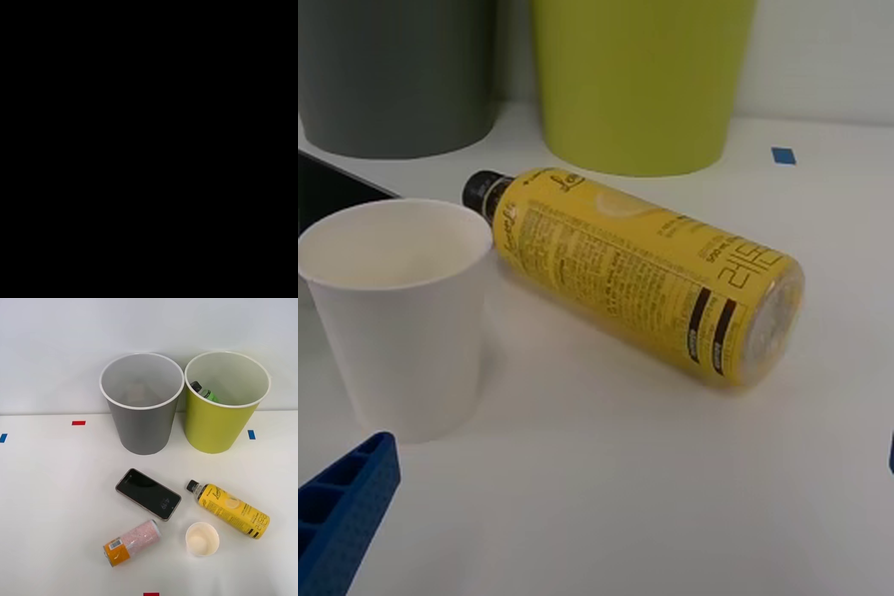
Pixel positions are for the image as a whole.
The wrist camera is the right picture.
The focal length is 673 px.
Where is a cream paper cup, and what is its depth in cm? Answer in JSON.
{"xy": [399, 310], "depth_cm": 23.1}
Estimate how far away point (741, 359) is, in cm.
29.4
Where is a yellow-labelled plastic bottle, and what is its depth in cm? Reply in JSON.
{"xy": [640, 274], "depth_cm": 31.4}
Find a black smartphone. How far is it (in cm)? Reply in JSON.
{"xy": [298, 194], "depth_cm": 38.9}
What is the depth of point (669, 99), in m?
0.502
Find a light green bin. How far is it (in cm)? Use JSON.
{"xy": [645, 4], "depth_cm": 45.7}
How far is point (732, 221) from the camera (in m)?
0.475
